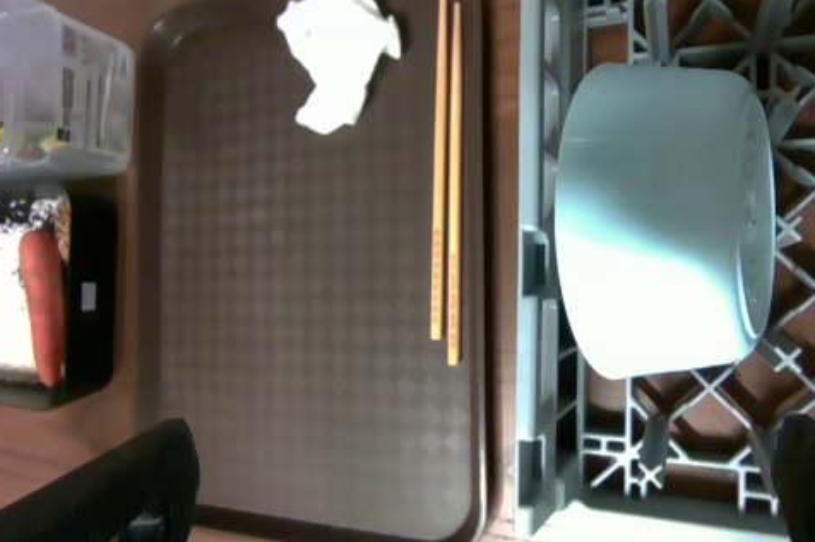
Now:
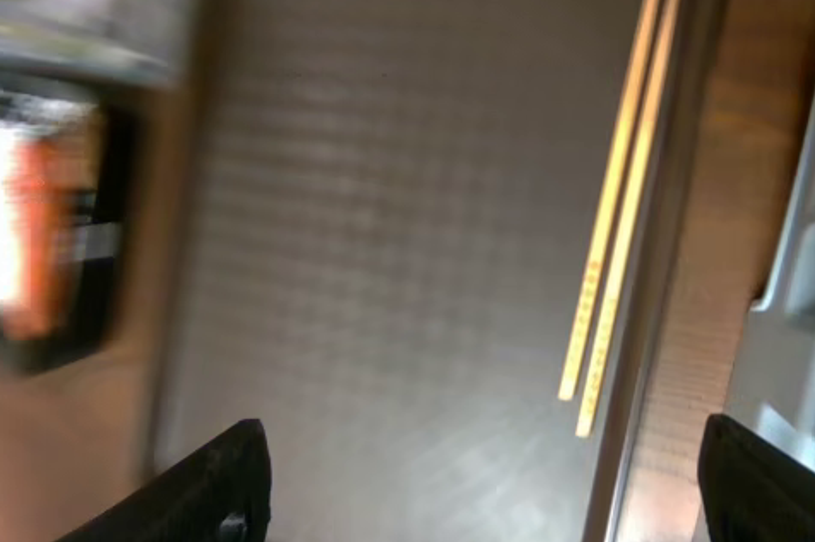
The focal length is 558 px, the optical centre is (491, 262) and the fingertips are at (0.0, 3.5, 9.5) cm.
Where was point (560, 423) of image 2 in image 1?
[436, 359]
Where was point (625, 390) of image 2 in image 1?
[476, 323]
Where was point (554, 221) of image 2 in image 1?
[406, 208]
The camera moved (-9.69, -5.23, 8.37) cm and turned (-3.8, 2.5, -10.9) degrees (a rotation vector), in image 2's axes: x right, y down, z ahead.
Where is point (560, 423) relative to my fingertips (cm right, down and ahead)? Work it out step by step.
Same point in image 1: (436, 359)
Lens distortion: small
Without the rotation = (436, 359) rotated by (3.8, -2.5, 10.9) degrees = (398, 308)
Shift in x = 398 - 560 = -162 px
Pixels from centre = 398 - 491 = -93 px
Depth = (focal length * move right - pixels from centre * move ahead) / shift = (558 * (-9.69) - (-93) * 8.37) / (-162) = (-5407.02 - (-778.41)) / (-162) = -4628.61 / (-162) = 28.6 cm
Right of the camera = (x - centre x) * depth / focal length = (560 - 491) * 28.6 / 558 = 3.5 cm
Down from the camera = (y - centre y) * depth / focal length = (423 - 262) * 28.6 / 558 = 8.3 cm
Offset = (right, down, depth) - fingertips = (3.5, 8.3, 28.6) - (0.0, 3.5, 9.5) = (3.5, 4.8, 19.1) cm
Between the fingers? no
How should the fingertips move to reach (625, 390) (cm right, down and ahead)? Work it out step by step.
Same point in image 1: (476, 323)
Lens distortion: small
Without the rotation = (476, 323) rotated by (3.8, -2.5, 10.9) degrees = (444, 280)
Shift in x = 444 - 625 = -181 px
Pixels from centre = 444 - 491 = -47 px
Depth = (focal length * move right - pixels from centre * move ahead) / shift = (558 * (-9.69) - (-47) * 8.37) / (-181) = (-5407.02 - (-393.39)) / (-181) = -5013.63 / (-181) = 27.7 cm
Right of the camera = (x - centre x) * depth / focal length = (625 - 491) * 27.7 / 558 = 6.7 cm
Down from the camera = (y - centre y) * depth / focal length = (390 - 262) * 27.7 / 558 = 6.4 cm
Offset = (right, down, depth) - fingertips = (6.7, 6.4, 27.7) - (0.0, 3.5, 9.5) = (6.7, 2.9, 18.2) cm
Between the fingers? no
